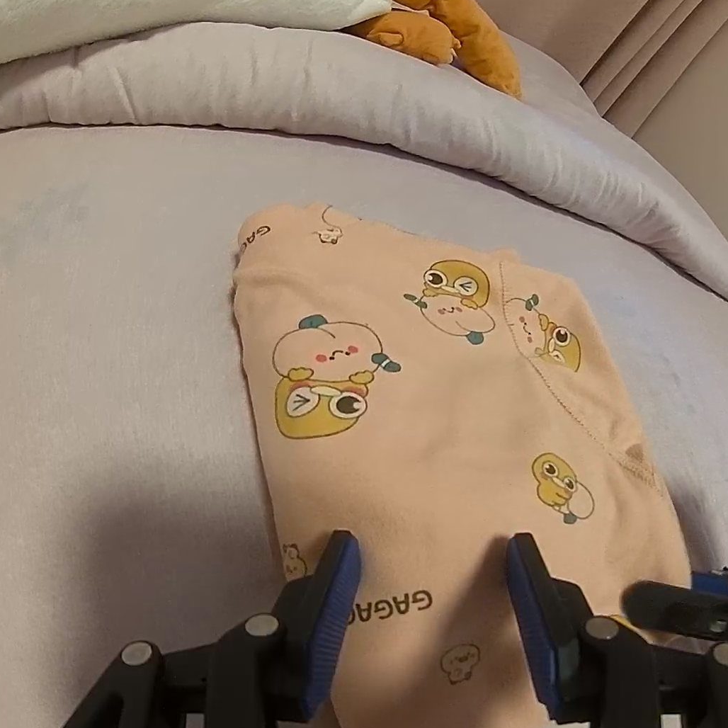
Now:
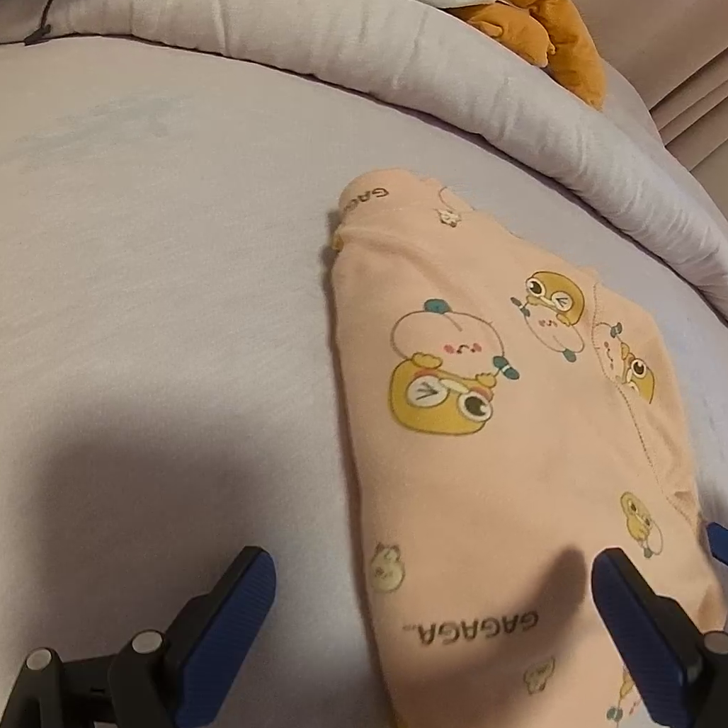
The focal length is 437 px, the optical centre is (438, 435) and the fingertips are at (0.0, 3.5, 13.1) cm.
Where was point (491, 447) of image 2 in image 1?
[365, 440]
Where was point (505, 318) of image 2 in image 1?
[393, 315]
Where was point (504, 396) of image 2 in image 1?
[382, 389]
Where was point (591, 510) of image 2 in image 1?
[489, 484]
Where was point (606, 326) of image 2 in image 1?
[519, 301]
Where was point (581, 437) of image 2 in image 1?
[484, 415]
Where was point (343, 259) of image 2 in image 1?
[237, 299]
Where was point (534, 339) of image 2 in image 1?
[431, 329]
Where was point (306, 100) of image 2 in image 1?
[213, 152]
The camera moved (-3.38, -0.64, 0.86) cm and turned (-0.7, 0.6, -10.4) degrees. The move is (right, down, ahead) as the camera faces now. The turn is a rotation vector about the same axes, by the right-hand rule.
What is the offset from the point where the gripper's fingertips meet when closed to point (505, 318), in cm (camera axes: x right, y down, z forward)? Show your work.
Match in image 1: (393, 315)
Lens distortion: small
Without the rotation = (393, 315) rotated by (0.7, -0.6, 10.4) degrees = (411, 303)
Shift in x = 411 - 505 = -94 px
Pixels from centre = 411 - 438 = -27 px
Depth = (focal length * move right - pixels from centre * move ahead) / shift = (437 * (-3.38) - (-27) * 0.86) / (-94) = (-1477.06 - (-23.22)) / (-94) = -1453.84 / (-94) = 15.5 cm
Right of the camera: about 2.5 cm
Down from the camera: about -4.3 cm
From the fingertips = (right, down, depth) - fingertips = (2.5, -4.3, 15.5) - (0.0, 3.5, 13.1) = (2.5, -7.8, 2.4) cm
Between the fingers? no
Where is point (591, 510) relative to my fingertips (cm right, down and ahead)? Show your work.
Match in image 1: (489, 484)
Lens distortion: too large to triangulate
Estimated depth: about 13.8 cm
Right of the camera: about 5.1 cm
Down from the camera: about 2.5 cm
From the fingertips = (right, down, depth) - fingertips = (5.1, 2.5, 13.8) - (0.0, 3.5, 13.1) = (5.1, -1.0, 0.7) cm
Between the fingers? no
